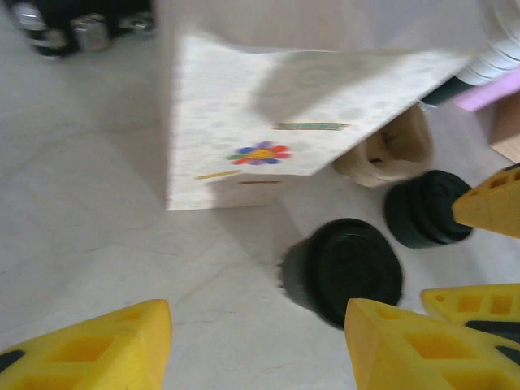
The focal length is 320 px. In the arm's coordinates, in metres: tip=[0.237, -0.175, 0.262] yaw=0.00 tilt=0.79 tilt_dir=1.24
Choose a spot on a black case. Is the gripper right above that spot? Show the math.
Black case: pixel (60, 28)
Where the gripper would land: (179, 297)
Gap right in the picture ≈ -0.127 m
Gap up in the picture ≈ 0.240 m
Picture right, in the arm's axes = (cos(yaw), sin(yaw)) = (cos(0.00), sin(0.00)) = (1.000, 0.000)
Picture up, in the arm's axes = (-sin(yaw), cos(yaw)) = (0.000, 1.000)
Move = gap right × picture right + gap up × picture up = -0.127 × (1.000, 0.000) + 0.240 × (0.000, 1.000) = (-0.127, 0.240) m
New position = tip + move = (0.237, -0.175) + (-0.127, 0.240) = (0.110, 0.065) m
Length of the move = √((-0.127)² + 0.240²) = 0.272 m
Lined up (within 0.02 m)? 0.272 ≥ 0.02, so no
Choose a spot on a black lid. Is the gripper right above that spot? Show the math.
Black lid: pixel (353, 263)
Where the gripper would land: (179, 297)
Gap right in the picture ≈ 0.119 m
Gap up in the picture ≈ 0.026 m
Picture right, in the arm's axes = (cos(yaw), sin(yaw)) = (cos(0.00), sin(0.00)) = (1.000, 0.000)
Picture up, in the arm's axes = (-sin(yaw), cos(yaw)) = (0.000, 1.000)
Move = gap right × picture right + gap up × picture up = 0.119 × (1.000, 0.000) + 0.026 × (0.000, 1.000) = (0.119, 0.026) m
New position = tip + move = (0.237, -0.175) + (0.119, 0.026) = (0.356, -0.149) m
Length of the move = √(0.119² + 0.026²) = 0.122 m
Lined up (within 0.02 m)? 0.122 ≥ 0.02, so no
